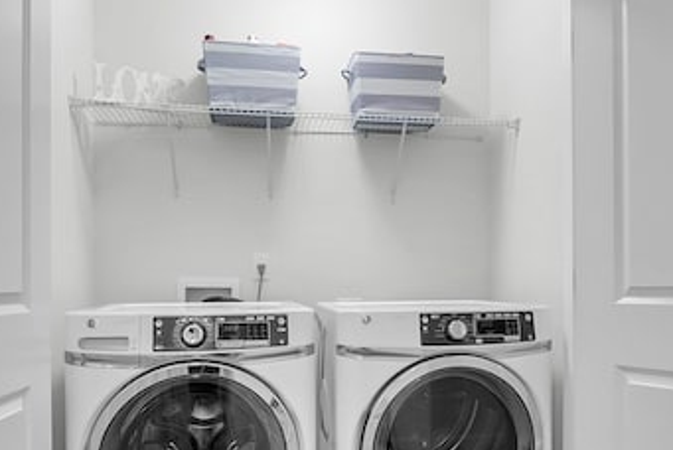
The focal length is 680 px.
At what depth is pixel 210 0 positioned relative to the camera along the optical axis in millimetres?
2949

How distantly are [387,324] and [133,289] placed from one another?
1.27 metres

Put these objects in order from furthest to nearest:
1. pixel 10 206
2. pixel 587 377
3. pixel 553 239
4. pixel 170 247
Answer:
pixel 170 247
pixel 553 239
pixel 587 377
pixel 10 206

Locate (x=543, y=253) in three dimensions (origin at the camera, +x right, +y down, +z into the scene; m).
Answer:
(0.75, 0.10, 2.40)

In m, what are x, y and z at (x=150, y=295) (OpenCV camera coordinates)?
(-0.74, 0.29, 2.77)

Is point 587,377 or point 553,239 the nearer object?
point 587,377

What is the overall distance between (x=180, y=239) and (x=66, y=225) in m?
0.57

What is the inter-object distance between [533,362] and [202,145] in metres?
1.62

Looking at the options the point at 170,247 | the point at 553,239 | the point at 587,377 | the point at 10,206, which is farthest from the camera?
the point at 170,247

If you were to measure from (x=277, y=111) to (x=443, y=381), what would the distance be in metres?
1.25

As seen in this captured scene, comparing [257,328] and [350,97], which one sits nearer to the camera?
[257,328]

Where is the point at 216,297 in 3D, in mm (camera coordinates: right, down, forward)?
(-478, 294, 2755)

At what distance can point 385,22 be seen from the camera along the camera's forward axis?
3.05 m

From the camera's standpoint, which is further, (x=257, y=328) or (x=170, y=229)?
(x=170, y=229)

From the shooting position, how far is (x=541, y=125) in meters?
2.50

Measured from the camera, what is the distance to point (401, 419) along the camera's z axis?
1931mm

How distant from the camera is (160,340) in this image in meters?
1.81

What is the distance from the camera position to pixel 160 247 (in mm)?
2796

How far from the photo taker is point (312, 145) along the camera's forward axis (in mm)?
2952

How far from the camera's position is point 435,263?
2999mm

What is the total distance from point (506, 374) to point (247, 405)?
0.75 m

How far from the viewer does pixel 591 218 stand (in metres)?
1.81

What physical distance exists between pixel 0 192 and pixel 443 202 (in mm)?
2015
